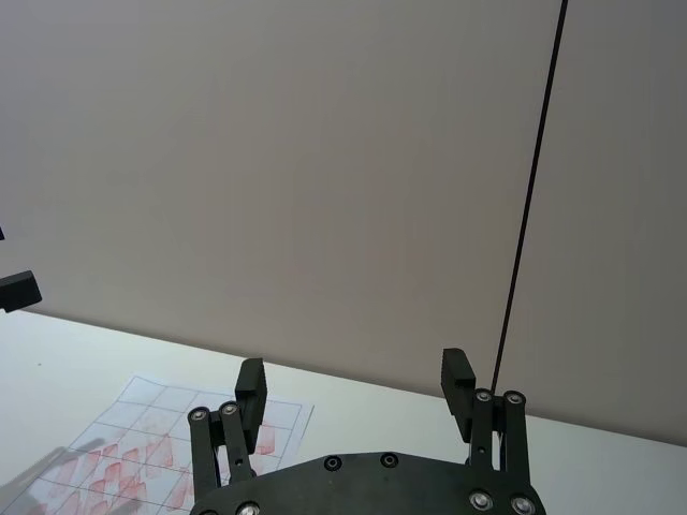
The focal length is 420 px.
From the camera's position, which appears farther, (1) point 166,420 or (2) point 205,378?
(2) point 205,378

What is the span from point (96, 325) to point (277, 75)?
42.6cm

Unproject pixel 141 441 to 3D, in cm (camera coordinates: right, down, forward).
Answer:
(-19.0, 17.4, 39.7)

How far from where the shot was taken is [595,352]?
1.289 ft

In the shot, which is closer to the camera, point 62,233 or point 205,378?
point 205,378

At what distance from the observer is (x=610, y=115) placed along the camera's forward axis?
1.050ft

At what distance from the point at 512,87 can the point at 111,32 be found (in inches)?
15.09

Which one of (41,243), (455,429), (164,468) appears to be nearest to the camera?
(164,468)

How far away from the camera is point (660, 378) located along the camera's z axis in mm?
383

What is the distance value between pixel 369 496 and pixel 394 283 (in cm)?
33.5

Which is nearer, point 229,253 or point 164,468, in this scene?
point 164,468

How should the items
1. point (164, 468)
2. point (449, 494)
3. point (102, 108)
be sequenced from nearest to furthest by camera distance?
point (449, 494) < point (164, 468) < point (102, 108)

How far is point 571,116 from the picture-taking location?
0.328 meters

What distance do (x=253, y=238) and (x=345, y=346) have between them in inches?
6.12

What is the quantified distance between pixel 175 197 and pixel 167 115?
3.44 inches

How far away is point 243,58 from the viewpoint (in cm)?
38.7

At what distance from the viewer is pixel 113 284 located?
539 millimetres

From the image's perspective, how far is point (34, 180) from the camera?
1.690 ft

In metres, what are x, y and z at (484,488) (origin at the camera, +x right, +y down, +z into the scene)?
(0.033, 0.054, 0.097)

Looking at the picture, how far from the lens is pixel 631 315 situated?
37.1cm

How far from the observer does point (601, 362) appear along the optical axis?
39.4cm

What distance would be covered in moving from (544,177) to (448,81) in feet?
0.372

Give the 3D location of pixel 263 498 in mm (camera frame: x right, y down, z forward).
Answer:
(-19, 57, 99)
